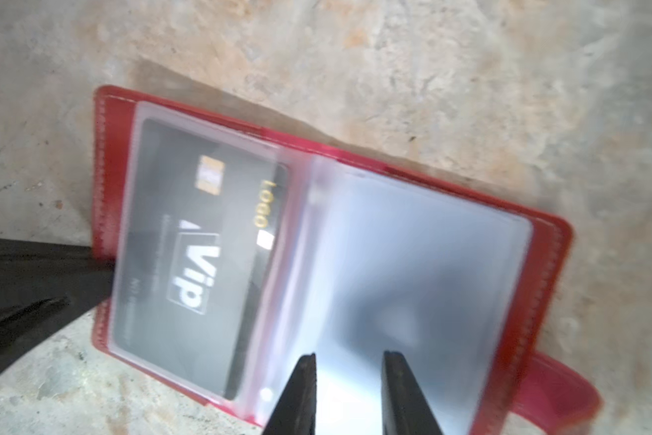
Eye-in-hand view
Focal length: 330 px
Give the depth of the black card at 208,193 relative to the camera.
The black card at 208,193 sits about 11.8 centimetres away.
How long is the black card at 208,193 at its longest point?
I make the black card at 208,193 about 9.0 centimetres.
